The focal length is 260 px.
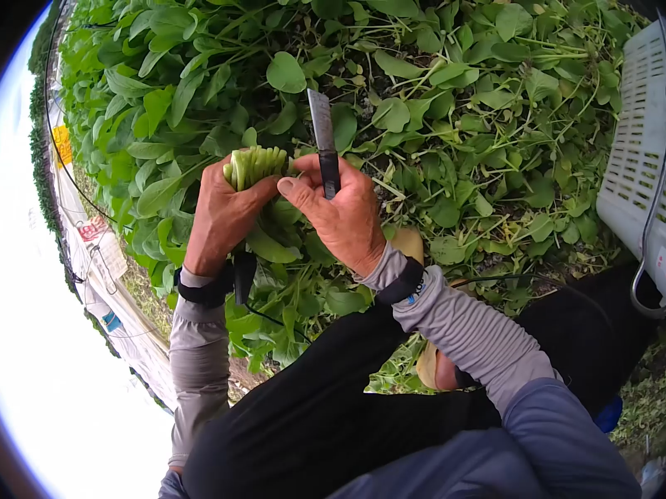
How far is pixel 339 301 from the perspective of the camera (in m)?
0.414

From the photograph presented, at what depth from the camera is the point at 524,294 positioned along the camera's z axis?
400mm

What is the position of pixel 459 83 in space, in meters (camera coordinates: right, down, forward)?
(0.166, -0.226, 0.258)

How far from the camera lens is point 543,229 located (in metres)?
0.310

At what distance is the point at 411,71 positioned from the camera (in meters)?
0.293

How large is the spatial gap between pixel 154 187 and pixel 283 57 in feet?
0.972

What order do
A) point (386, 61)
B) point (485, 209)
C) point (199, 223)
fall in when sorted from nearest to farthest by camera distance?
point (199, 223)
point (386, 61)
point (485, 209)

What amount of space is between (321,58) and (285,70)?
4.70 inches

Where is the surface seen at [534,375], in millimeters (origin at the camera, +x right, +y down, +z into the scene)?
(217, 140, 187)

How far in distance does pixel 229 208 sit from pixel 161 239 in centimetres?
27.2

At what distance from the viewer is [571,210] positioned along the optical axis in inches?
11.42

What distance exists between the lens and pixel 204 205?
240 mm

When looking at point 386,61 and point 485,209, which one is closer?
point 386,61

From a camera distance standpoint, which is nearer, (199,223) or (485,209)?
(199,223)

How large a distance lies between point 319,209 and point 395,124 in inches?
8.68

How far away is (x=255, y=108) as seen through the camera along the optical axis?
1.484 feet

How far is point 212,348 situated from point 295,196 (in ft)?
0.738

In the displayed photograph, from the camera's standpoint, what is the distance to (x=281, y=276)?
38.1 centimetres

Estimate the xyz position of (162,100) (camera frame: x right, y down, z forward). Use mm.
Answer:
(-273, -231, 280)

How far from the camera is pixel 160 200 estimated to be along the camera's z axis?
370mm

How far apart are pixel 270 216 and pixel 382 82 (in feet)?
0.912

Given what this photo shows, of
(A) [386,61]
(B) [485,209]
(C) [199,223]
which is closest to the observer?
(C) [199,223]
